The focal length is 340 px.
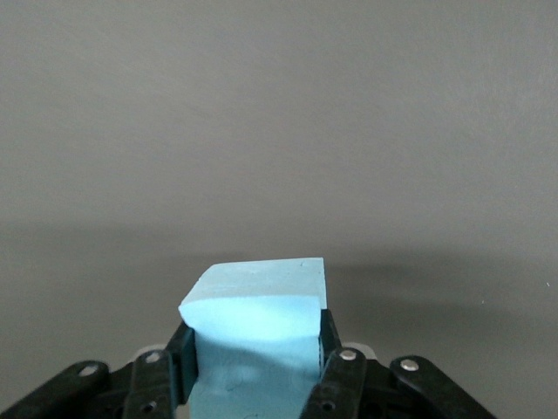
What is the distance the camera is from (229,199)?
310mm

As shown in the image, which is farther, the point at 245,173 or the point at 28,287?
the point at 28,287

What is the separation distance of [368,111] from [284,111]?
7.2cm

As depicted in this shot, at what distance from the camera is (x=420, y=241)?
0.305 meters

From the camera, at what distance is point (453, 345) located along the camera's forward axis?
0.319m

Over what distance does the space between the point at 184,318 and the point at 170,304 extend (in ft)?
0.696

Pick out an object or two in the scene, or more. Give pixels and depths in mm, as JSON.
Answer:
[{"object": "light sky-blue matte cube", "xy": [254, 335], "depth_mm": 132}]

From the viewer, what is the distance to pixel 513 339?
315 mm

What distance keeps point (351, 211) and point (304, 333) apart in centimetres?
18.8

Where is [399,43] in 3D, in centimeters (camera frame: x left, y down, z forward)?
(-9.9, -14.2, 28.1)

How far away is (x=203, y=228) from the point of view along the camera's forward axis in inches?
12.43

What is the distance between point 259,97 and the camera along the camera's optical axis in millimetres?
295

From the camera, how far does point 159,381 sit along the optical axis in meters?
0.098

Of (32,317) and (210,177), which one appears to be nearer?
(210,177)

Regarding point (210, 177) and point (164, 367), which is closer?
point (164, 367)

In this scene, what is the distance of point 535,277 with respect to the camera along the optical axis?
0.305m

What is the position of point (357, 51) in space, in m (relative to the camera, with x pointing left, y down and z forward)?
(-0.064, -0.137, 0.284)

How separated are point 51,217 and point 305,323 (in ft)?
0.994
